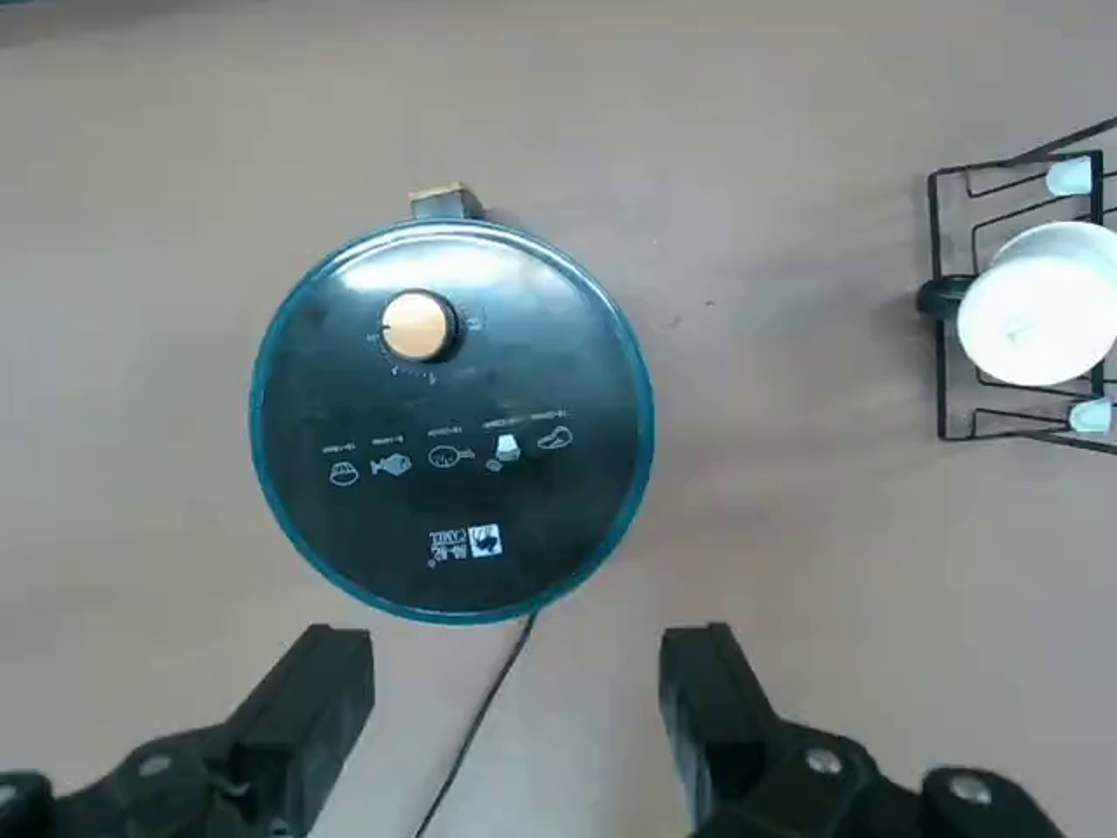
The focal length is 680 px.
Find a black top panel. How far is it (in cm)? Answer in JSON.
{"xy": [456, 507], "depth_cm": 34.7}
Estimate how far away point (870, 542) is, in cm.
60.2
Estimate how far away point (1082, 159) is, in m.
0.40
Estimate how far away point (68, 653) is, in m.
0.66
